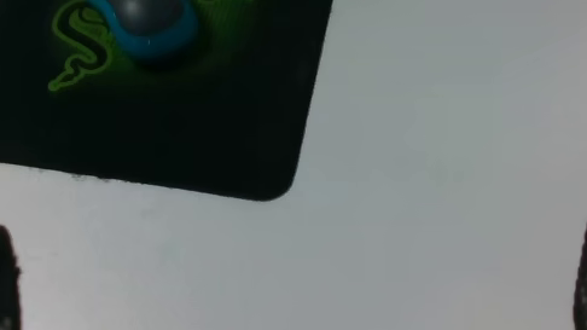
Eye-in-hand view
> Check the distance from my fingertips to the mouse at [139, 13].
362 millimetres
